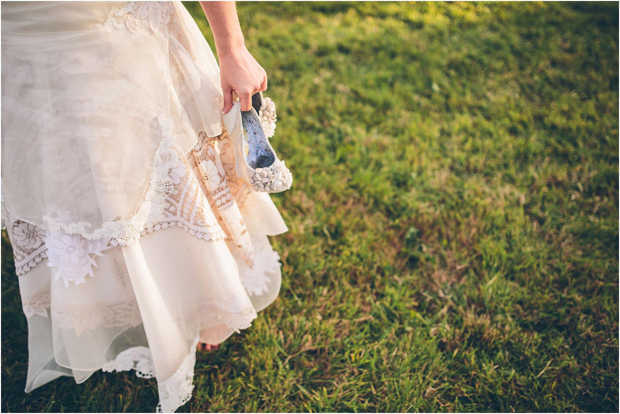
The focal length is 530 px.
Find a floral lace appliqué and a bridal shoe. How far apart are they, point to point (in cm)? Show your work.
Floral lace appliqué: at (73, 256), depth ≈ 117.6 cm
Bridal shoe: at (257, 145), depth ≈ 124.0 cm
Difference across the image ≈ 47.4 cm
Depth difference = 124.0 − 117.6 = 6.4 cm
Total distance = √(difference across the image² + depth difference²) = √(47.4² + 6.4²) = 47.8 cm
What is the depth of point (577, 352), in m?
1.597
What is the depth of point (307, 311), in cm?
171.4
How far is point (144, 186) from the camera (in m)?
1.138
